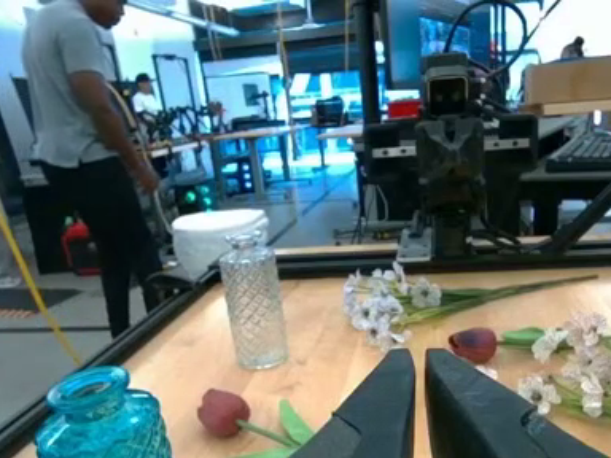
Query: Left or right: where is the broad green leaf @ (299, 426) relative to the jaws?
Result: left
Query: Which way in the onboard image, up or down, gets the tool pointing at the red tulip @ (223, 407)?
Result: down
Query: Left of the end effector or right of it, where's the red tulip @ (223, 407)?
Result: left
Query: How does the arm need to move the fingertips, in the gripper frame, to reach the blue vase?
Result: left 12.5 centimetres; down 7.8 centimetres; forward 8.7 centimetres
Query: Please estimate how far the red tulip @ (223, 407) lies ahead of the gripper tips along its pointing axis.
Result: 25.5 centimetres
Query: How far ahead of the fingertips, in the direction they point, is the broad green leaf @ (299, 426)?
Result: 24.3 centimetres
